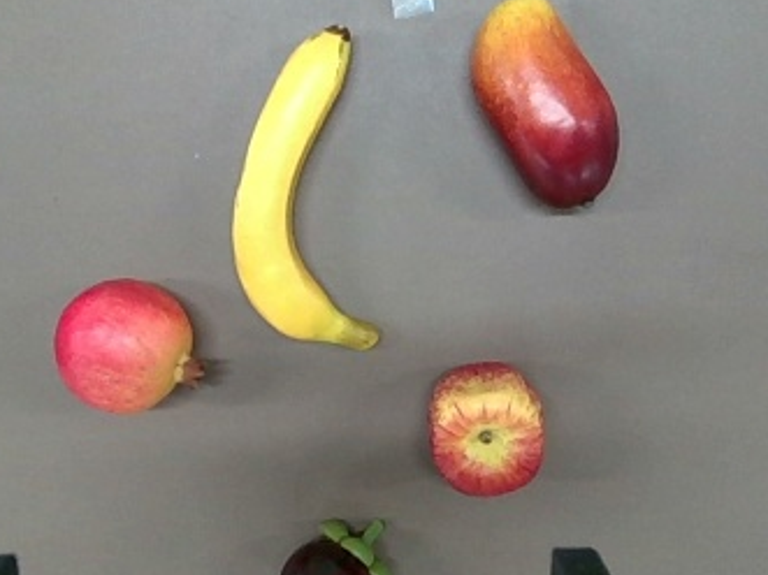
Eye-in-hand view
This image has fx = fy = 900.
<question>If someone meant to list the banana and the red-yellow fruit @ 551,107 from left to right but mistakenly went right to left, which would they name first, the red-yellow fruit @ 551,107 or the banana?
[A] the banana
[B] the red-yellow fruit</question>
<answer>[B]</answer>
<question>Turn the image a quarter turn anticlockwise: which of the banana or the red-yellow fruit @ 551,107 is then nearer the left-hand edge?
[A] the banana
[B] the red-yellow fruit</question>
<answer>[B]</answer>
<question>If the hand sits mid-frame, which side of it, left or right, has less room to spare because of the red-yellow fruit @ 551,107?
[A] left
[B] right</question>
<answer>[B]</answer>
